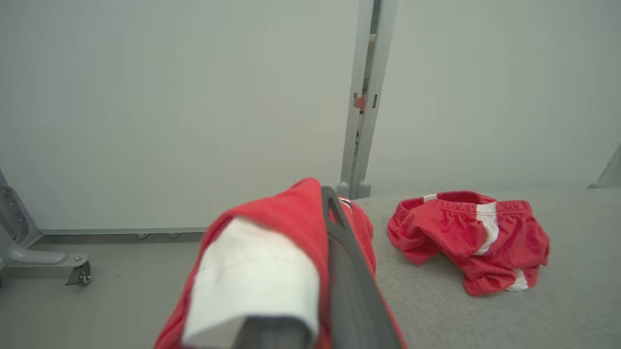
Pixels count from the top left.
[request] distance from camera to the surface at column 437, row 223?
(a) 280 mm (b) 142 mm (c) 1093 mm (d) 554 mm
[reply] (a)
[request] Please report the distance between the lens and the surface at column 150, row 187.
(a) 664 mm (b) 1802 mm (c) 1094 mm (d) 2968 mm
[reply] (a)
[request] How far does the camera sit from the surface at column 133, row 200?
(a) 676 mm (b) 309 mm
[reply] (a)
[request] How far away from the viewer does the surface at column 149, row 57 sit?
(a) 523 mm (b) 255 mm (c) 366 mm
[reply] (a)
